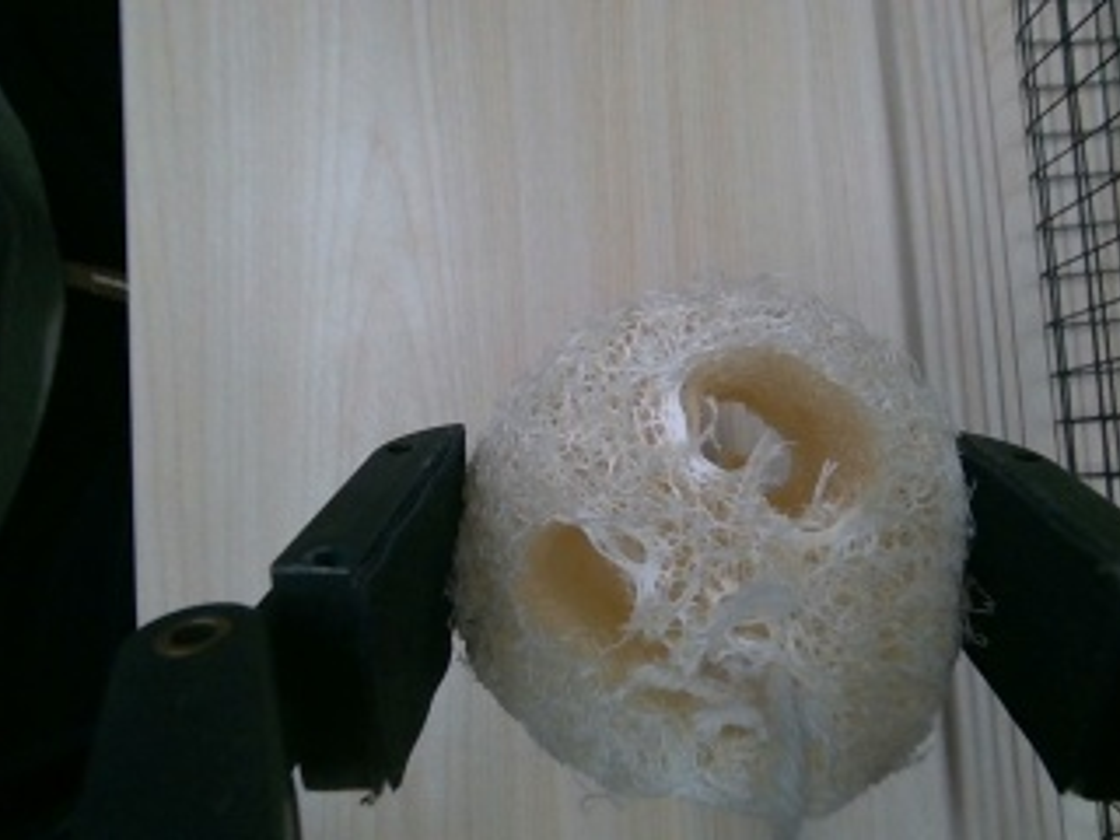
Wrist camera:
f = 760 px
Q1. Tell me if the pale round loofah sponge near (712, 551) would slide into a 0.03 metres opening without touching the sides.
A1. nope

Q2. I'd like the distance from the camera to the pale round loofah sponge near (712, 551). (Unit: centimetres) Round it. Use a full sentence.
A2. In this image, the depth of the pale round loofah sponge near (712, 551) is roughly 8 centimetres.

